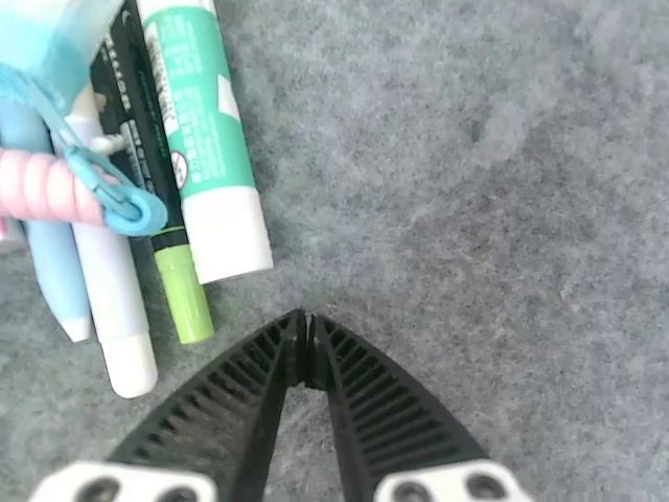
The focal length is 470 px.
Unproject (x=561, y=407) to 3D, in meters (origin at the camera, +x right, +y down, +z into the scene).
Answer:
(0.066, 0.047, 0.143)

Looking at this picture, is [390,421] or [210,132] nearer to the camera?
[390,421]

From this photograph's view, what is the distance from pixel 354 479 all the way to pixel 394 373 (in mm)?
27

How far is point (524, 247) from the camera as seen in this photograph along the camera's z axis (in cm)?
14.5

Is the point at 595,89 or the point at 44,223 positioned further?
the point at 595,89

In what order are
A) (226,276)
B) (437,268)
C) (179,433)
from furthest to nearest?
(437,268) → (226,276) → (179,433)

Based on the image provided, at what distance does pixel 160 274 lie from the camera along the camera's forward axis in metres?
0.132

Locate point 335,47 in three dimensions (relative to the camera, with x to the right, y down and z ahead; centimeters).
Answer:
(-0.3, -6.2, 14.3)

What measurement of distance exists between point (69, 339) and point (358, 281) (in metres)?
0.081

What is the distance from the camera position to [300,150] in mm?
140

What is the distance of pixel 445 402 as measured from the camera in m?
0.139

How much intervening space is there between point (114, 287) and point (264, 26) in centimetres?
8.7

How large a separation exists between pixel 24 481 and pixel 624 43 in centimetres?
22.2

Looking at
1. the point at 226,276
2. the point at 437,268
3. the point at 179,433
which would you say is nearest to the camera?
the point at 179,433

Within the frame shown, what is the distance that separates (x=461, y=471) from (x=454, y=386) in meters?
0.066

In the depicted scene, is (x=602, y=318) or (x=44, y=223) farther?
(x=602, y=318)

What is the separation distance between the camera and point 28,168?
0.105 metres

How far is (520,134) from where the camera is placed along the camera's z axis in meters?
0.147

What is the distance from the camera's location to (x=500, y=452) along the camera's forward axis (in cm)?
14.0

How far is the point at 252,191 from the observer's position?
0.121 m

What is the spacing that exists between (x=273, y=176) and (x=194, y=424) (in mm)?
74

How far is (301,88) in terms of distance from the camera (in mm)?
141

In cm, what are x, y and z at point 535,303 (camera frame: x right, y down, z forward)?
(5.8, 1.6, 14.4)
